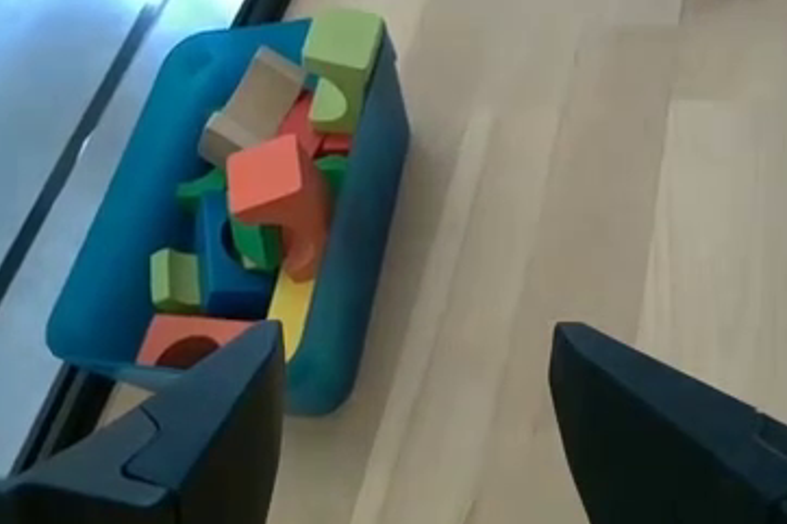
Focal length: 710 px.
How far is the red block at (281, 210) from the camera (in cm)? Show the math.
Actual span ≈ 3.0 cm
Edge pixels: (257, 223), (326, 187)
Span in the image = √((326 − 257)² + (223 − 187)²) = 78 px
Distance from the camera = focal length × actual span / span in the image = 710 × 3.0 / 78 = 27.3 cm
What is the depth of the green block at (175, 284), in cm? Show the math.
Actual span ≈ 3.0 cm
Edge pixels: (175, 251), (175, 312)
Span in the image = 312 − 251 = 61 px
Distance from the camera = focal length × actual span / span in the image = 710 × 3.0 / 61 = 34.9 cm
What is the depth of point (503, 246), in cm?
32.0
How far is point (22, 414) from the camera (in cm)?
153.6
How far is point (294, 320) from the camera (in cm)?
29.9
